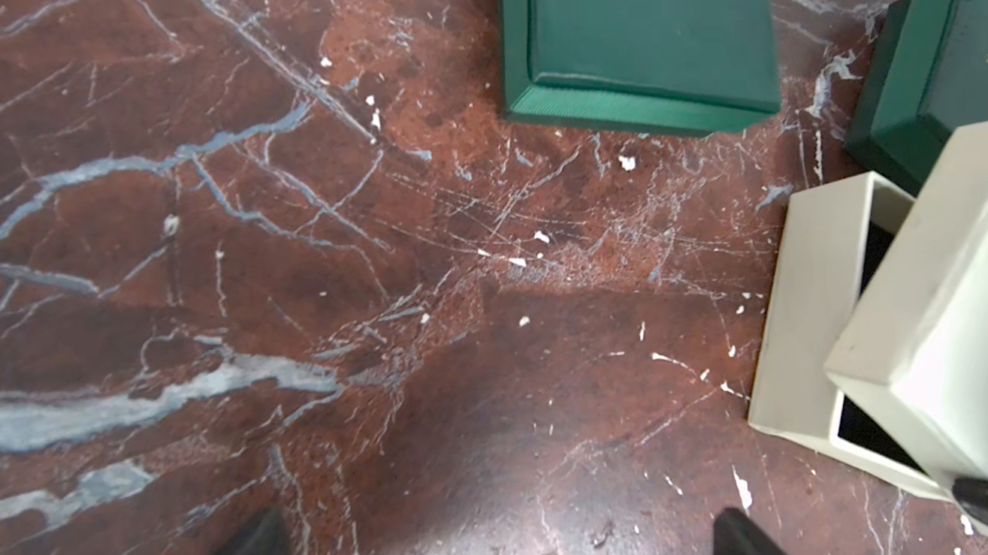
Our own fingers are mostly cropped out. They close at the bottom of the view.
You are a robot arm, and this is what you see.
In the gripper's forward direction, the gap from the tips to the green box @ (640,42) measures 8.8 centimetres.
The left-right offset of the green box @ (640,42) with respect to the end effector is 3.8 centimetres to the right.
Looking through the wrist camera, the vertical separation between the gripper's forward line and the green box @ (640,42) is 7.3 centimetres up.
